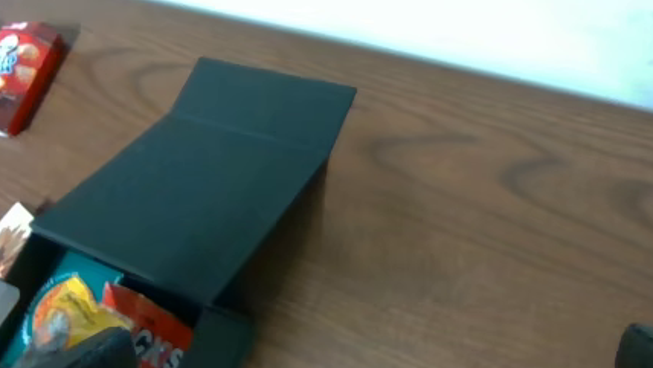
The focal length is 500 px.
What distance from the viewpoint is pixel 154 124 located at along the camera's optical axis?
54.9 centimetres

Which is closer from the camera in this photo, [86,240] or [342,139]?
[86,240]

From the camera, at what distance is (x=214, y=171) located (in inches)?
18.80

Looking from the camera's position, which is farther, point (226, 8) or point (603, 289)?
point (226, 8)

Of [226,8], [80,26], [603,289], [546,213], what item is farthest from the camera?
[80,26]

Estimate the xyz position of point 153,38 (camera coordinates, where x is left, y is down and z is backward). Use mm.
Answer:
(210, -178, -624)

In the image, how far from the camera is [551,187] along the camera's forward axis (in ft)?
1.32

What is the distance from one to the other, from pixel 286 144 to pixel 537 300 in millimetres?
272

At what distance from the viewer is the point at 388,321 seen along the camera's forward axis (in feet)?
1.32

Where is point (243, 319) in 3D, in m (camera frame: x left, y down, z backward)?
(0.068, 0.112, -0.415)

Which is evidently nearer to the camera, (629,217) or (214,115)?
(629,217)

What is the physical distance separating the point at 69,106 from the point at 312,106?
314 millimetres

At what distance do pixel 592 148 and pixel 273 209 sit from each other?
27.8 centimetres

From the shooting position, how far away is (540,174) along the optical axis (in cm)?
41.0

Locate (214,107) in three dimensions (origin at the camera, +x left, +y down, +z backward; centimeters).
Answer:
(11.9, -8.2, -54.5)

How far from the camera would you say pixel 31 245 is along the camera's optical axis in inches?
17.77

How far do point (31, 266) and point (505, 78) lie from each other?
1.519 feet

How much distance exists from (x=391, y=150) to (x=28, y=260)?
1.101 ft

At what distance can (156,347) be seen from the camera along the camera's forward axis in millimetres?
406

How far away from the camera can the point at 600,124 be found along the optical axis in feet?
1.35

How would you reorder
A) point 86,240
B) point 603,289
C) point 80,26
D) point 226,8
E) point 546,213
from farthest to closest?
point 80,26 > point 226,8 > point 86,240 > point 546,213 > point 603,289

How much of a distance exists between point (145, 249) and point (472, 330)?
26.9 centimetres

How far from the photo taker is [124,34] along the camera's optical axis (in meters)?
0.64
